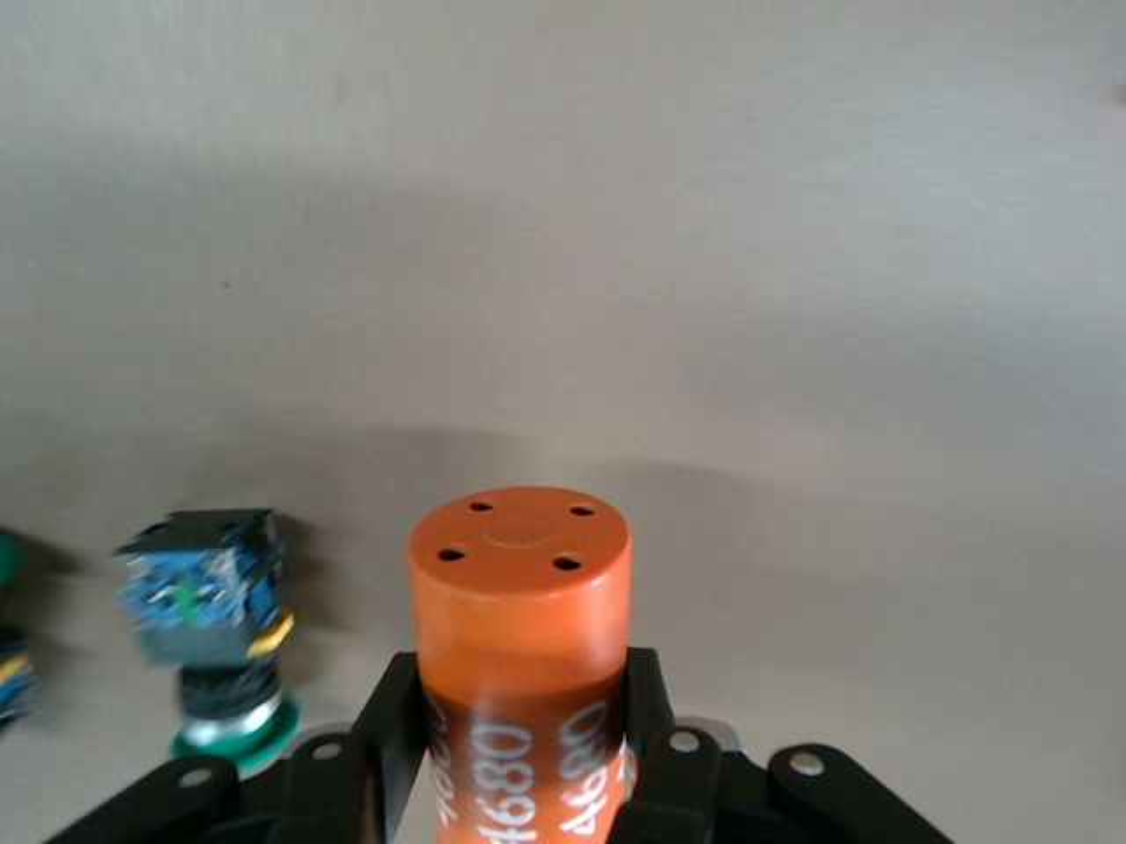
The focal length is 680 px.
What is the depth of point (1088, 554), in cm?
22.2
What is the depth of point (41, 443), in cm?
21.1
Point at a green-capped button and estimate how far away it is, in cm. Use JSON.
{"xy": [210, 626], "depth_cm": 20.1}
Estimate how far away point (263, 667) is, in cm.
21.6
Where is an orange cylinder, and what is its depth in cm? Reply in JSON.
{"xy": [521, 596], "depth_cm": 11.7}
